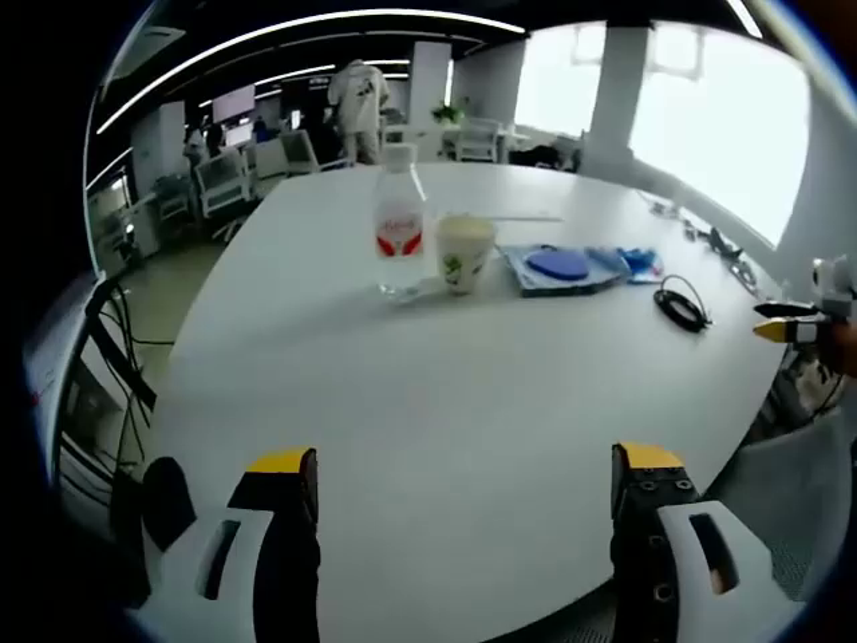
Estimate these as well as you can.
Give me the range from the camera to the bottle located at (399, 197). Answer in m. 0.246
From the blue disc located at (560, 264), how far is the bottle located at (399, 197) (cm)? 27.1
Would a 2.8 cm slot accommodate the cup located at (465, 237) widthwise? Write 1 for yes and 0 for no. 0
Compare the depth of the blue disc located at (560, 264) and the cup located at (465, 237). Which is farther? blue disc
